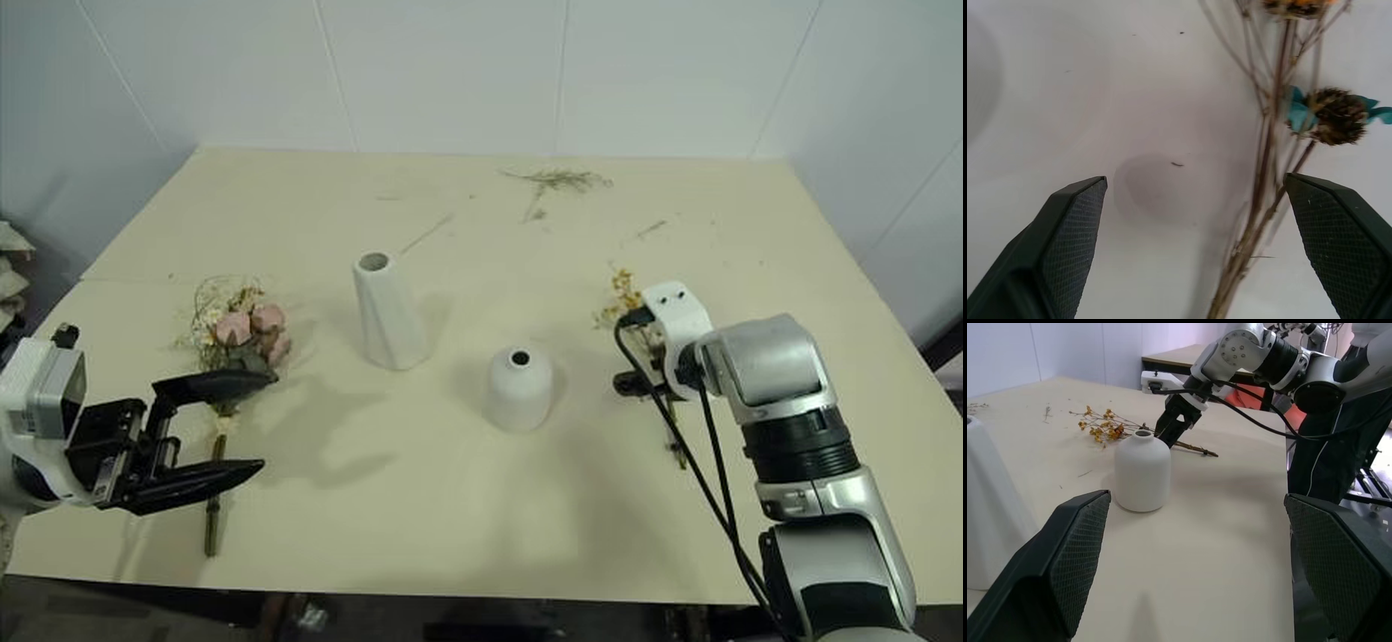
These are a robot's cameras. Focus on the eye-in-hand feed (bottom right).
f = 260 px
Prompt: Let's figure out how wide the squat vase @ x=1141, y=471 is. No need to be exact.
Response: roughly 69 millimeters

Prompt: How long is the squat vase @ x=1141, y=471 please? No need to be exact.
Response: Roughly 102 millimeters.

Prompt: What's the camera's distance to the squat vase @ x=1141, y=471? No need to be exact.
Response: About 307 millimeters.

